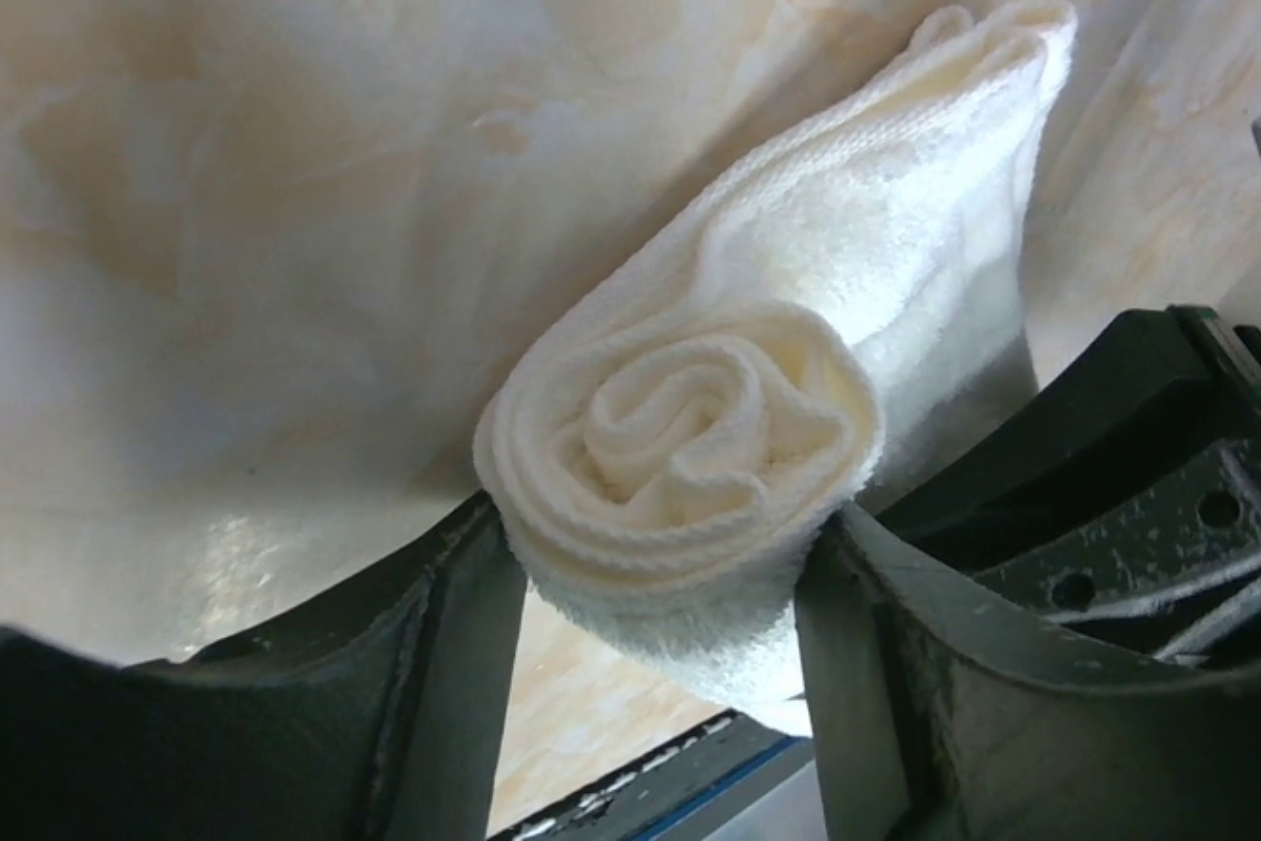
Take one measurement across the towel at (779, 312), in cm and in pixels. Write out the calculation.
Physical size ≈ 12.1 cm
Endpoints: (611, 643), (930, 16)
Size in the image = √((930 − 611)² + (643 − 16)²) = 703 px
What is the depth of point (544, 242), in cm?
12.1
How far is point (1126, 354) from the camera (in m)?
0.176
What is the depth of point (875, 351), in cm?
16.6
